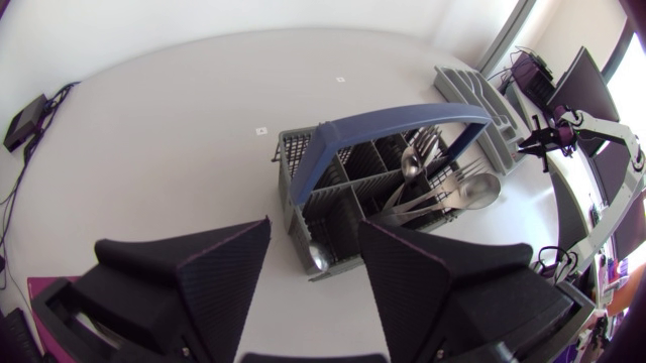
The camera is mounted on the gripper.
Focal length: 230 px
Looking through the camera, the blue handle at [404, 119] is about 15cm away.
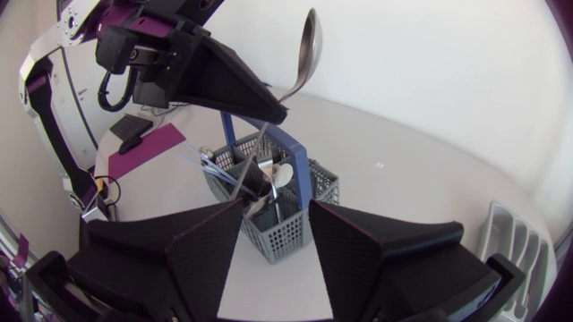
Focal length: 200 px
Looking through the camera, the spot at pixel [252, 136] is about 44cm away.
